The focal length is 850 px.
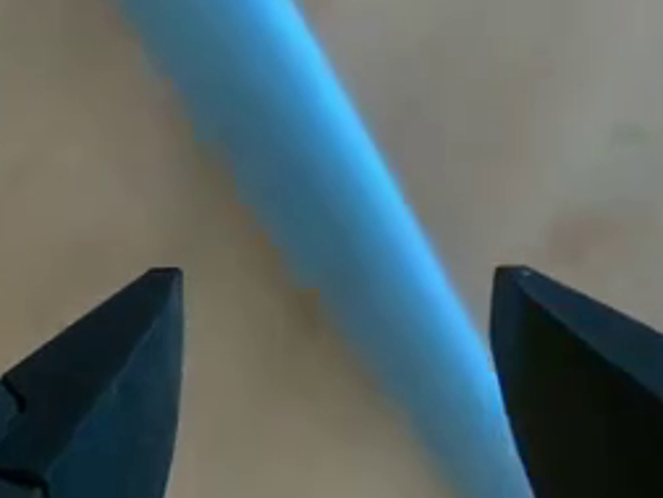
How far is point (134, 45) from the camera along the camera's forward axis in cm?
13.1

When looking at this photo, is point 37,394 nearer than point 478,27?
Yes

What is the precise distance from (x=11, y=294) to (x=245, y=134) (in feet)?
0.147

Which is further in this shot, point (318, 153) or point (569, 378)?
point (318, 153)

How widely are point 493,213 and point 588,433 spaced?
0.059 meters

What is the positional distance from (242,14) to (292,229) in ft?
0.109

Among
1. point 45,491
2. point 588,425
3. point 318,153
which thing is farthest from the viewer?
point 318,153

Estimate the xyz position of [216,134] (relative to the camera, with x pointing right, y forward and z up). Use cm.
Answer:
(-1.8, 13.0, 1.8)

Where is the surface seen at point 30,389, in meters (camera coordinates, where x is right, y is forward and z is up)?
(-0.025, 0.072, -0.012)

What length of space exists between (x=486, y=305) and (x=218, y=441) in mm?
48

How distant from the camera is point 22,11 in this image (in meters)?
0.128

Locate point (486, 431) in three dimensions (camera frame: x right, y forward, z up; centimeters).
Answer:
(2.4, 13.7, -2.8)

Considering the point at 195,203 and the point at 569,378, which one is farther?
the point at 195,203

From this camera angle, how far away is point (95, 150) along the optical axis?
13.2cm

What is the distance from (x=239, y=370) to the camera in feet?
0.451

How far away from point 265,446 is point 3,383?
0.233ft

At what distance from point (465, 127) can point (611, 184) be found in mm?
26

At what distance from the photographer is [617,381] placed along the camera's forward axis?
0.079 metres

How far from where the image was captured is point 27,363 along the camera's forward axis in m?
0.077

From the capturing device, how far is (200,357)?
13.7cm

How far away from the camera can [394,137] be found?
0.136 m

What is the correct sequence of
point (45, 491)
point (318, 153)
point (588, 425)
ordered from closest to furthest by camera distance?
point (45, 491) → point (588, 425) → point (318, 153)

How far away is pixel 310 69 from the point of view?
12.7cm
